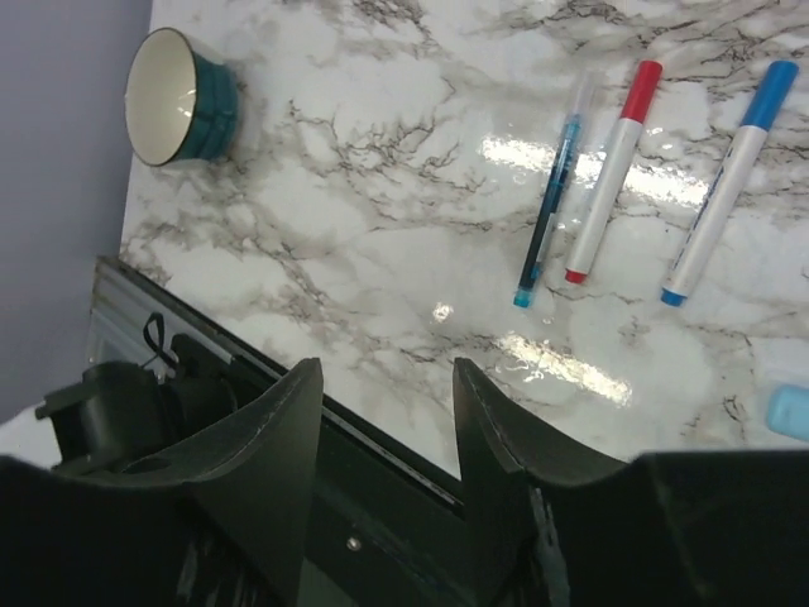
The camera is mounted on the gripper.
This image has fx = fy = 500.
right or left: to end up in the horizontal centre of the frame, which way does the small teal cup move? right
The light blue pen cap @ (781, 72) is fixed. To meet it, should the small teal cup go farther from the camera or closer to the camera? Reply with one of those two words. closer
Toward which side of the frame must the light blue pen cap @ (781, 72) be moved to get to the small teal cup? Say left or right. left
